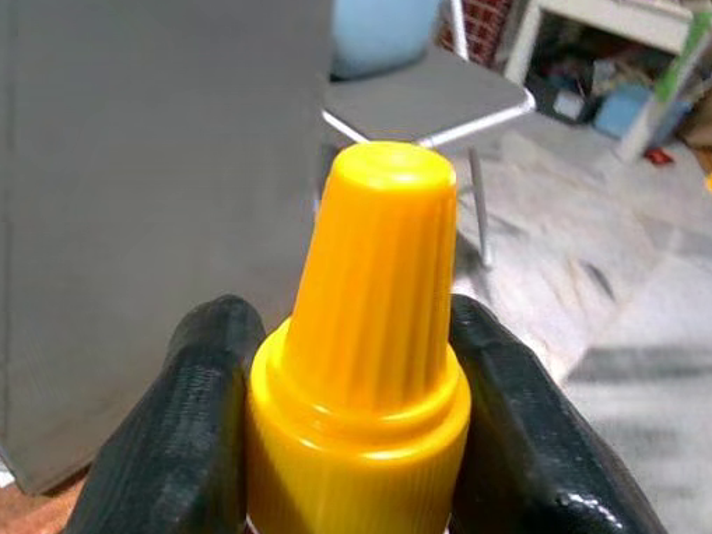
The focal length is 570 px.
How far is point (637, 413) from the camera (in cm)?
103.4
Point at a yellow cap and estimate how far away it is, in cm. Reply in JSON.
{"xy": [360, 414], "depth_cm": 6.3}
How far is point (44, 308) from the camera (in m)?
0.507
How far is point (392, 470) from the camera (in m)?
0.063
